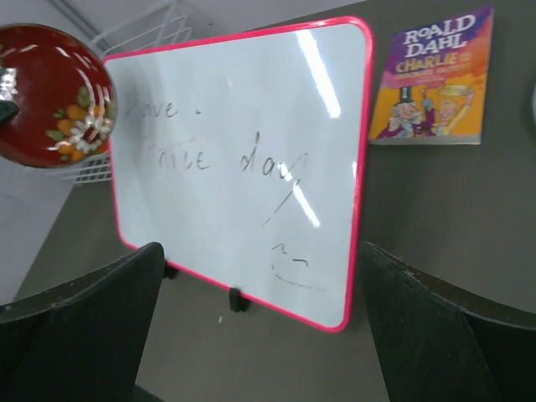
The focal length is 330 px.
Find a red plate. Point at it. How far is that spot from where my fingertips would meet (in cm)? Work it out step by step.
Where the fingertips would meet: at (259, 248), depth ≈ 14.9 cm
Red plate: at (60, 87), depth ≈ 37.8 cm
Ahead = object depth - fingertip depth = 37.8 - 14.9 = 22.9 cm
Right of the fingertips ≈ -23.8 cm
Down from the fingertips ≈ -15.6 cm
Distance = sqrt(ahead^2 + right^2 + down^2) = sqrt(22.9^2 + (-23.8)^2 + (-15.6)^2) = 36.5 cm
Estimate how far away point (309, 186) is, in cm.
31.8
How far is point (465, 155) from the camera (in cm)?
37.8
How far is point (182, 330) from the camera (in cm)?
45.9
